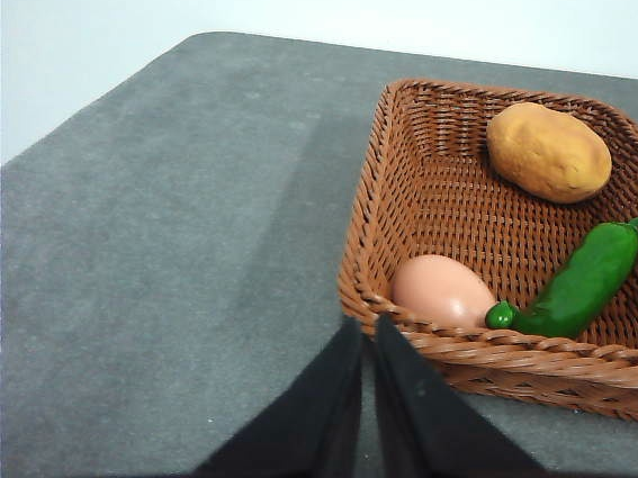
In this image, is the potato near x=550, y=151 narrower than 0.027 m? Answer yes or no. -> no
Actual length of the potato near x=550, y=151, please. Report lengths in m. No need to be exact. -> approx. 0.09 m
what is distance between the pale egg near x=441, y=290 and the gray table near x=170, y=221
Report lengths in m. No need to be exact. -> approx. 0.20 m
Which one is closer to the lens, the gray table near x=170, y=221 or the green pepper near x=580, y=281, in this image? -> the green pepper
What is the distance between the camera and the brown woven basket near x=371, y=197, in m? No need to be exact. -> approx. 0.27 m
